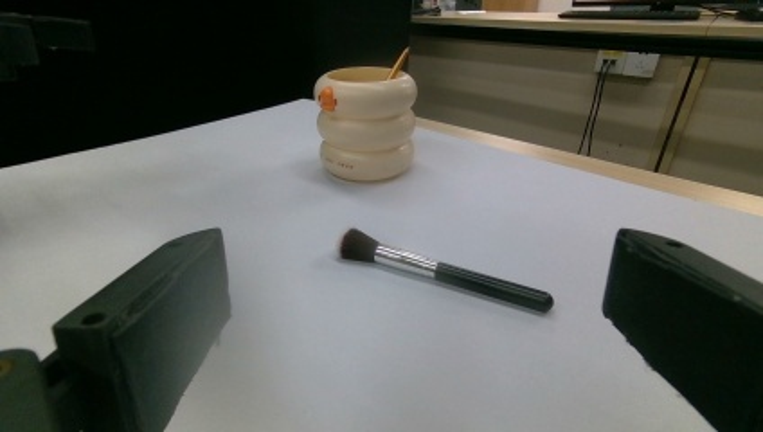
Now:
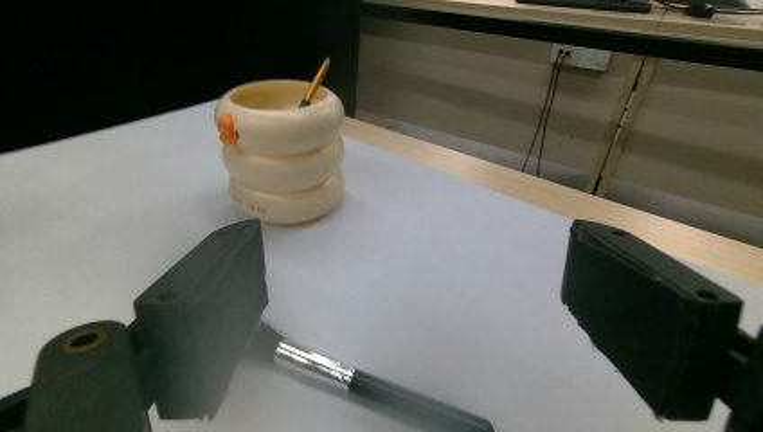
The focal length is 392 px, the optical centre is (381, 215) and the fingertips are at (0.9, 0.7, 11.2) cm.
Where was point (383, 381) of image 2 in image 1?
[461, 268]
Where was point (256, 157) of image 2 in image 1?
[347, 122]
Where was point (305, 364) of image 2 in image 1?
[398, 259]
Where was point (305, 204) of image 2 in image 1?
[384, 163]
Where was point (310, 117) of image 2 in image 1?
[391, 89]
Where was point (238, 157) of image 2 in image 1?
[332, 122]
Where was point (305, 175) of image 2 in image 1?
[385, 137]
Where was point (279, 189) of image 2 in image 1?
[364, 149]
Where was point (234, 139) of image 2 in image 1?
[333, 106]
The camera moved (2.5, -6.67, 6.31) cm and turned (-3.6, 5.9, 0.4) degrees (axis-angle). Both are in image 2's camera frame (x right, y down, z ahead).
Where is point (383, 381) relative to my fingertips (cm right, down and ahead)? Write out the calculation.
Same point in image 1: (461, 268)
Lens distortion: small
Corrected for the turn = (461, 268) rotated by (3.6, -5.9, -0.4) degrees = (420, 242)
Shift in y = 242 - 381 = -139 px
Pixels from centre = 242 - 215 = 27 px
Depth = (focal length * move down - pixels from centre * move ahead) / shift = (392 * (-6.67) - 27 * 6.31) / (-139) = (-2614.64 - 170.37) / (-139) = -2785.01 / (-139) = 20.0 cm
Right of the camera = (x - centre x) * depth / focal length = (383 - 381) * 20.0 / 392 = 0.1 cm
Down from the camera = (y - centre y) * depth / focal length = (381 - 215) * 20.0 / 392 = 8.5 cm
Offset = (right, down, depth) - fingertips = (0.1, 8.5, 20.0) - (0.9, 0.7, 11.2) = (-0.8, 7.8, 8.8) cm
Is that point where the fingertips would close? no
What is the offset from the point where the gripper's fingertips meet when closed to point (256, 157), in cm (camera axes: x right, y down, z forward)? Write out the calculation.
Same point in image 1: (347, 122)
Lens distortion: small
Corrected for the turn = (347, 122) rotated by (3.6, -5.9, -0.4) degrees = (304, 94)
Shift in y = 94 - 157 = -63 px
Pixels from centre = 94 - 215 = -121 px
Depth = (focal length * move down - pixels from centre * move ahead) / shift = (392 * (-6.67) - (-121) * 6.31) / (-63) = (-2614.64 - (-763.51)) / (-63) = -1851.13 / (-63) = 29.4 cm
Right of the camera = (x - centre x) * depth / focal length = (256 - 381) * 29.4 / 392 = -9.4 cm
Down from the camera = (y - centre y) * depth / focal length = (157 - 215) * 29.4 / 392 = -4.3 cm
Offset = (right, down, depth) - fingertips = (-9.4, -4.3, 29.4) - (0.9, 0.7, 11.2) = (-10.3, -5.0, 18.2) cm
Is that point where the fingertips would close? no
